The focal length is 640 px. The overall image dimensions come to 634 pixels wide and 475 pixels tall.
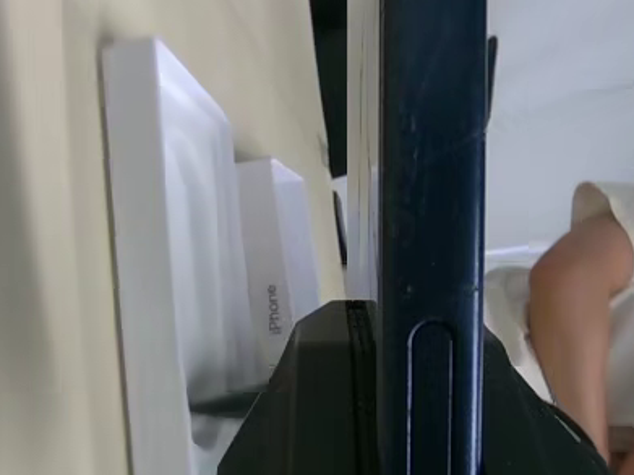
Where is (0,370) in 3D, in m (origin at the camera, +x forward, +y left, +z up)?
(0.149, 0.075, -0.032)

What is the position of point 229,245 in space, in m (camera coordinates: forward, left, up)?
(0.314, 0.042, -0.004)

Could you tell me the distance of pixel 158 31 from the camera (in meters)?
0.28

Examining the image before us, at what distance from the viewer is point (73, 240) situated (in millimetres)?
192

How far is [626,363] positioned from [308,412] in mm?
935

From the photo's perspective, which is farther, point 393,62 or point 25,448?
point 25,448

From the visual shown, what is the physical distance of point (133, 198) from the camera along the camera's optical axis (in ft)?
0.72

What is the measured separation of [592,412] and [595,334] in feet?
0.34

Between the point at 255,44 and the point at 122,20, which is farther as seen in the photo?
the point at 255,44

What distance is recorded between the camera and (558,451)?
0.216 ft

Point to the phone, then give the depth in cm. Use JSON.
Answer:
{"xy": [430, 119], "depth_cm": 5.8}

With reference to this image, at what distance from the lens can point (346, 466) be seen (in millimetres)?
61

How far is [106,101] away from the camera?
22.3 cm

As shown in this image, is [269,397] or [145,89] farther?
[145,89]

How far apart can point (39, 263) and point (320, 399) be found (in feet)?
0.42

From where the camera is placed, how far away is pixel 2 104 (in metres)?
0.17

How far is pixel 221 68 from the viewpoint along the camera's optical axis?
14.69 inches

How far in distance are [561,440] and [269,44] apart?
503 millimetres
